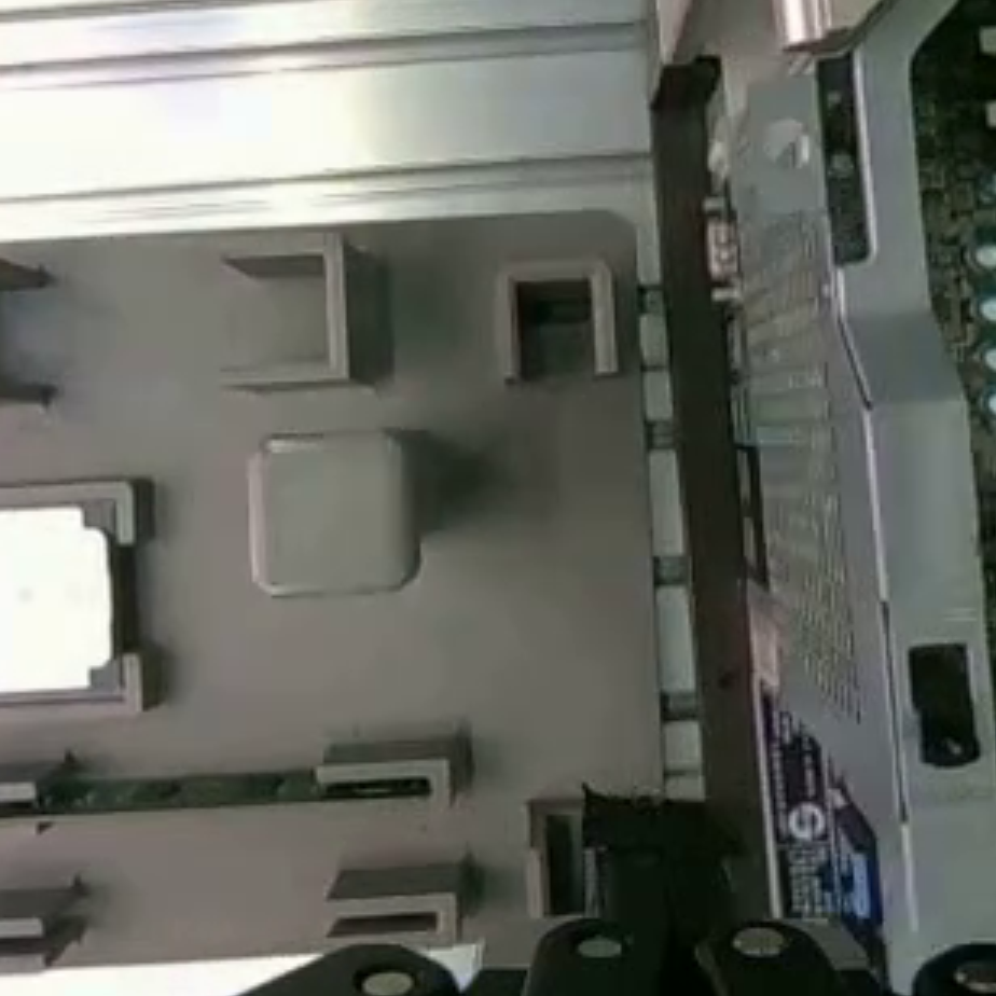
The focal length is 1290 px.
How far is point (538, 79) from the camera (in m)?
0.379
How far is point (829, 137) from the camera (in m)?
0.225
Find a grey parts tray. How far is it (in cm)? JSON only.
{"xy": [276, 544], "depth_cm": 22.9}
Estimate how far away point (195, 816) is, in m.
0.363
